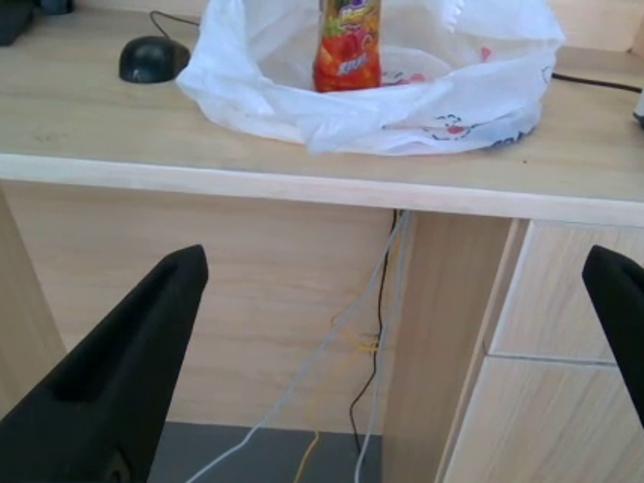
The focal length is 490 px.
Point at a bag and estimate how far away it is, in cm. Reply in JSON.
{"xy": [469, 50], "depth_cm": 49.2}
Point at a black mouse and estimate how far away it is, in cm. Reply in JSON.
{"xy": [154, 59], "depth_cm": 45.5}
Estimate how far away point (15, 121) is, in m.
0.377
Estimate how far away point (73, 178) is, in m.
0.345
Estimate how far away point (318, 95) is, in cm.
27.9
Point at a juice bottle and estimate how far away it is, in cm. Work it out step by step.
Pixel: (349, 53)
Endpoints: (320, 46), (377, 46)
Size in pixels = 377 - 320 = 57 px
Physical size ≈ 5.1 cm
Depth = focal length * physical size / size in pixels = 490 * 5.1 / 57 = 43.8 cm
